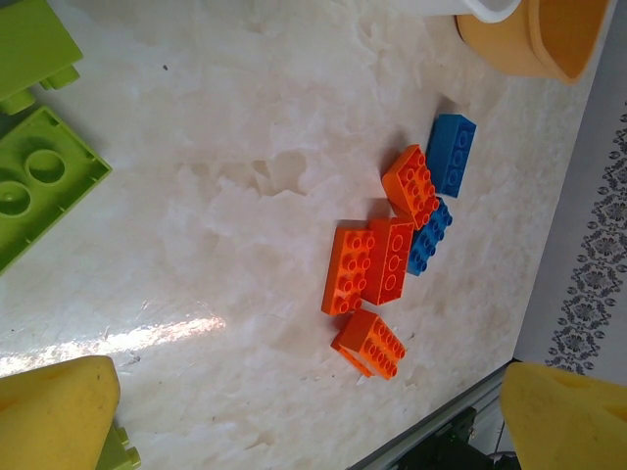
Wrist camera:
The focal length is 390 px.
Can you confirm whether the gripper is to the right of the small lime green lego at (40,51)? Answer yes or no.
Yes
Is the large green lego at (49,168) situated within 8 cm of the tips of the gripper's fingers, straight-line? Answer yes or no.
No
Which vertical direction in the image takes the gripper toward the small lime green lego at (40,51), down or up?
Up
